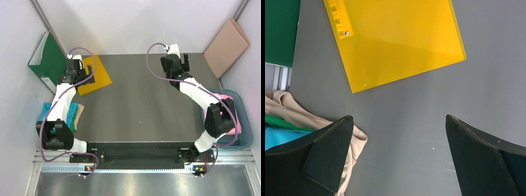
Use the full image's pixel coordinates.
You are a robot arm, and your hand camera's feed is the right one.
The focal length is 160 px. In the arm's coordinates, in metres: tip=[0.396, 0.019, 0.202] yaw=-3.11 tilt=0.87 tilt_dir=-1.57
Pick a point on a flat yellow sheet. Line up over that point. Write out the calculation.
Flat yellow sheet: at (395, 40)
Where the gripper would land: (396, 107)
Error right in the picture ~ -0.001 m
Error up in the picture ~ 0.133 m
Picture right, in the arm's axes = (cos(yaw), sin(yaw)) = (cos(-3.11), sin(-3.11)) = (-1.000, -0.032)
Picture up, in the arm's axes = (-sin(yaw), cos(yaw)) = (0.032, -1.000)
Move = error right * picture right + error up * picture up = -0.001 * (-1.000, -0.032) + 0.133 * (0.032, -1.000) = (0.005, -0.133) m
New position = tip + move = (0.396, 0.019) + (0.005, -0.133) = (0.401, -0.114) m
Length of the move = sqrt(0.005**2 + (-0.133)**2) = 0.133 m
Lined up already (within 0.02 m)? 0.133 >= 0.02, so no
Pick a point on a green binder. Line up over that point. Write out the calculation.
Green binder: at (280, 28)
Where the gripper would land: (396, 107)
Error right in the picture ~ -0.211 m
Error up in the picture ~ 0.145 m
Picture right, in the arm's axes = (cos(yaw), sin(yaw)) = (cos(-3.11), sin(-3.11)) = (-1.000, -0.032)
Picture up, in the arm's axes = (-sin(yaw), cos(yaw)) = (0.032, -1.000)
Move = error right * picture right + error up * picture up = -0.211 * (-1.000, -0.032) + 0.145 * (0.032, -1.000) = (0.216, -0.138) m
New position = tip + move = (0.396, 0.019) + (0.216, -0.138) = (0.612, -0.119) m
Length of the move = sqrt(0.216**2 + (-0.138)**2) = 0.256 m
Lined up already (within 0.02 m)? 0.256 >= 0.02, so no
